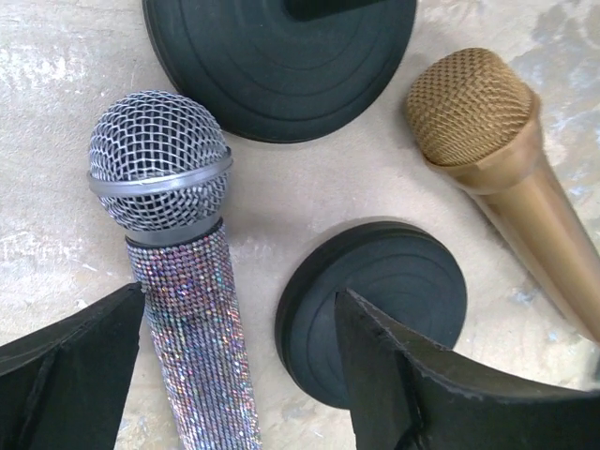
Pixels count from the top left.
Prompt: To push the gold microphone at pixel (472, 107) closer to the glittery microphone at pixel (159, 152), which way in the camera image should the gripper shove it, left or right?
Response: left

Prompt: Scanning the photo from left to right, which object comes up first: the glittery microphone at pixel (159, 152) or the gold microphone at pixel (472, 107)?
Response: the glittery microphone

